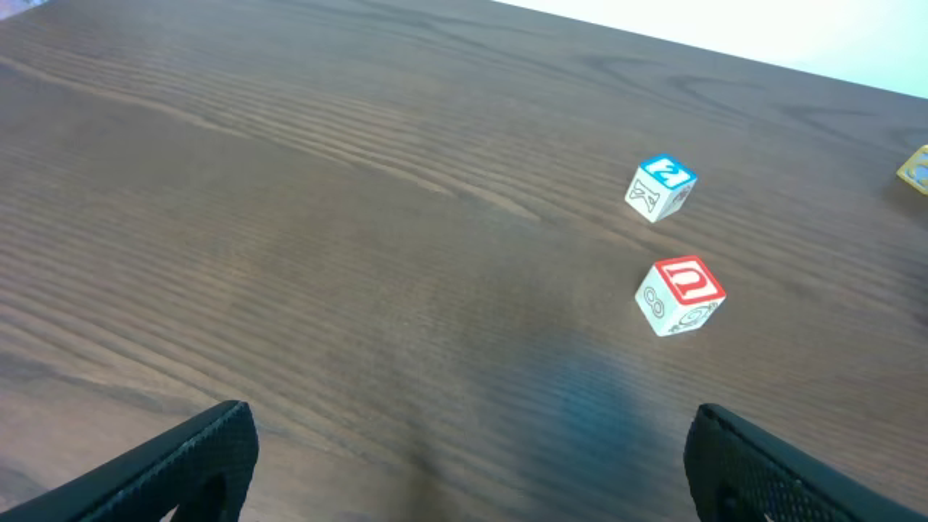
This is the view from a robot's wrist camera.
> Tell me which way, left or right, the TCP should go for the block located at column 682, row 295.
To line up with the block located at column 682, row 295, the gripper must shift right.
> How far must the end effector move forward until its tips are level with the block located at column 682, row 295?
Looking down the gripper's axis, the fingertips are behind the block located at column 682, row 295 by 0.142 m.
